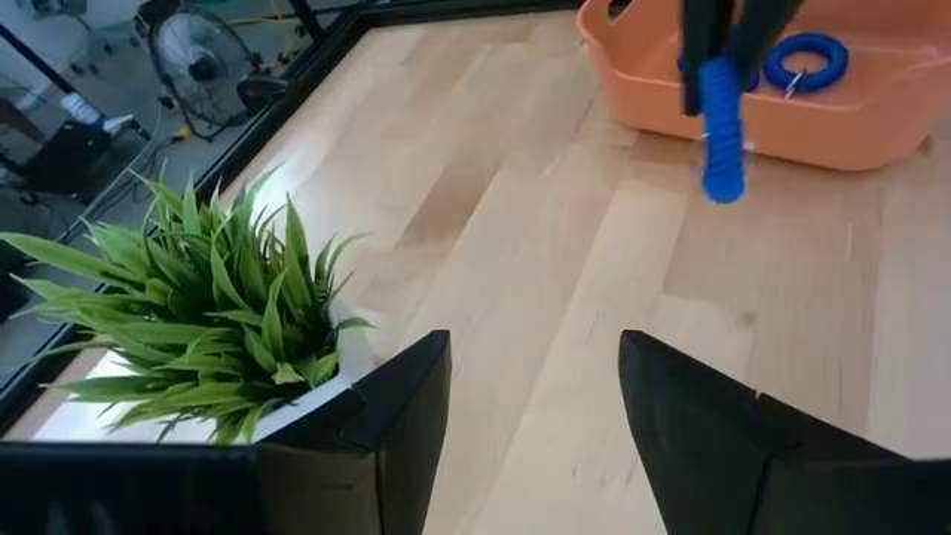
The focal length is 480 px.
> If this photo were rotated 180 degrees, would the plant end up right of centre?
Yes.
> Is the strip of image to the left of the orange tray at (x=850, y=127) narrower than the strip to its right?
No.
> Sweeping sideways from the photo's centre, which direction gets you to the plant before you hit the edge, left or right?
Left.
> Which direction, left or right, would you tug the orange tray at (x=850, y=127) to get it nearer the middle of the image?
Left.
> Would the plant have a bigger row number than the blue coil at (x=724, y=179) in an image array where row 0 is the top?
Yes.
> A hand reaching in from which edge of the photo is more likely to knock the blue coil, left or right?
Right.
